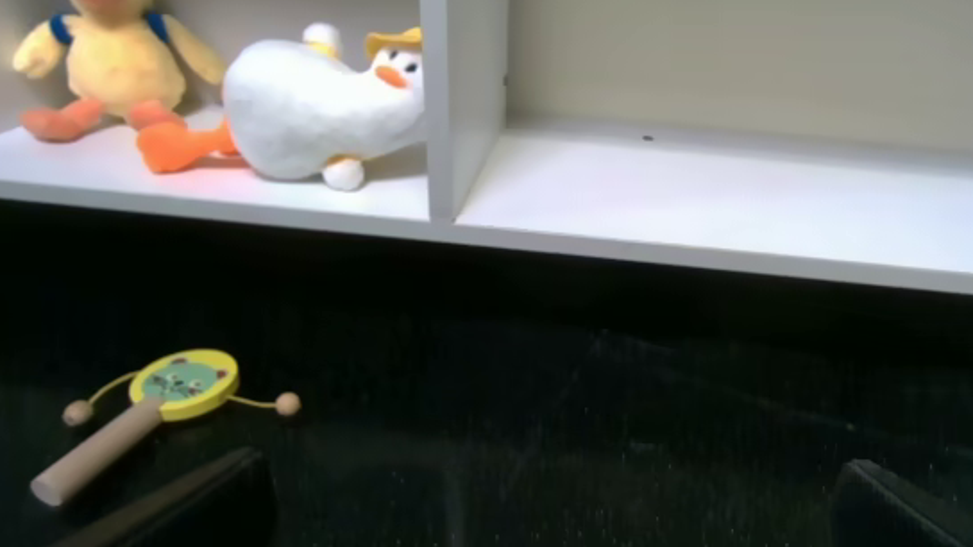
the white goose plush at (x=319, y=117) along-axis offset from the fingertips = 25 centimetres
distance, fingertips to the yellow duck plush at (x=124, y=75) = 43 centimetres
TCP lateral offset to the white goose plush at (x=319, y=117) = Left 13 centimetres
